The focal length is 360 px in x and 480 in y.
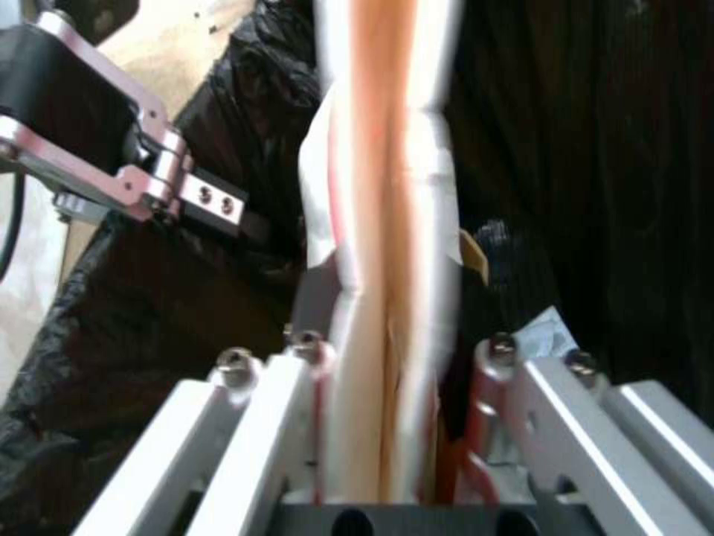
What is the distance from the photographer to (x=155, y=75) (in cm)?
157.0

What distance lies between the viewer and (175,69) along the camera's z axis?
5.107ft
